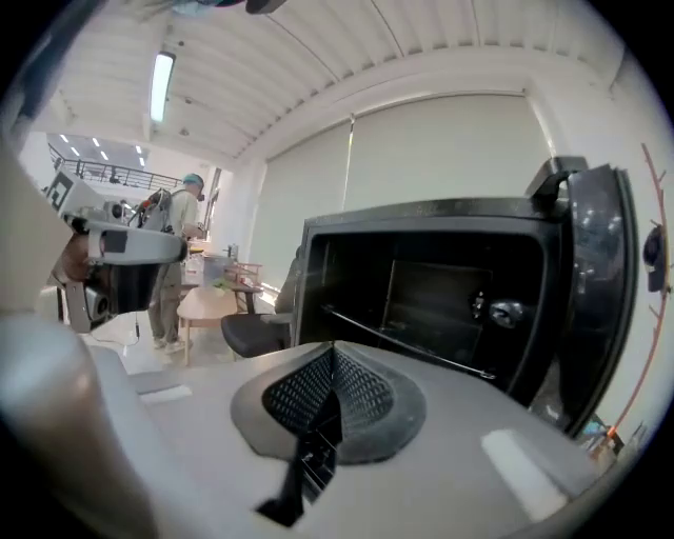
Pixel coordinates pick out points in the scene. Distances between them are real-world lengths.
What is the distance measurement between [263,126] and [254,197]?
1.153 metres

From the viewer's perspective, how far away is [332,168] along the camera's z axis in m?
1.524

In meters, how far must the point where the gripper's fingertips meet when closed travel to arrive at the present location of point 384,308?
0.428

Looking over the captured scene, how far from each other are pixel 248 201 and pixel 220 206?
60.40 inches

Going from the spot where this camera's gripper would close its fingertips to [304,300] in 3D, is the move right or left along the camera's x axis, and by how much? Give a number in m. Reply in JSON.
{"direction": "left", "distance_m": 0.055}

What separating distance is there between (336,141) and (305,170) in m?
0.492

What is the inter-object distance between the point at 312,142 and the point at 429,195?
1.621 metres

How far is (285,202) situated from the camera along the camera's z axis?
6.329 feet

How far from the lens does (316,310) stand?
32.7 centimetres

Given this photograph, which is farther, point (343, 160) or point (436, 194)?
point (343, 160)

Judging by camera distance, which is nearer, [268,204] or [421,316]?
[421,316]

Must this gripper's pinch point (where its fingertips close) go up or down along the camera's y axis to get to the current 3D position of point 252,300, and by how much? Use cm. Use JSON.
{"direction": "down", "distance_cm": 22.7}

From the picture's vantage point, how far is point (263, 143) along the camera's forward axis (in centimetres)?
204.0

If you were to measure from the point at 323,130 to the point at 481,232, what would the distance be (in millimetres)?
2223

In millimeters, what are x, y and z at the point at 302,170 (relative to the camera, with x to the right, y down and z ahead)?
(-413, -1182, 1790)

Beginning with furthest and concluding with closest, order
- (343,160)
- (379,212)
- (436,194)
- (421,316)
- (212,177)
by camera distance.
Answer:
(212,177) → (343,160) → (436,194) → (421,316) → (379,212)

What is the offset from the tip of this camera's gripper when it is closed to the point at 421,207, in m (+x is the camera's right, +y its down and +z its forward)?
(0.098, -0.113, 0.045)

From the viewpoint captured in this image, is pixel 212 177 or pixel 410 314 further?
pixel 212 177

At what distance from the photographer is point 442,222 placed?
0.460ft

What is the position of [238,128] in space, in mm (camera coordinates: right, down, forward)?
(-1568, -2193, 1853)

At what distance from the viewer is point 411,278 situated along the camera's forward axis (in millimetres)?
445

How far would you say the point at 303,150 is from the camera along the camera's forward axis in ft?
5.937

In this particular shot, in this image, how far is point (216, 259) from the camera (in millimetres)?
2010

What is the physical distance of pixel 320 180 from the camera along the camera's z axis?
1606 mm

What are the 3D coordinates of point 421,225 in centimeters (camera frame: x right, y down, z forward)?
(9.2, -4.2, 15.6)

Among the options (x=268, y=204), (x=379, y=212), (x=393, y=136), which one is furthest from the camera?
(x=268, y=204)

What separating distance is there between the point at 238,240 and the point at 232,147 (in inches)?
75.21
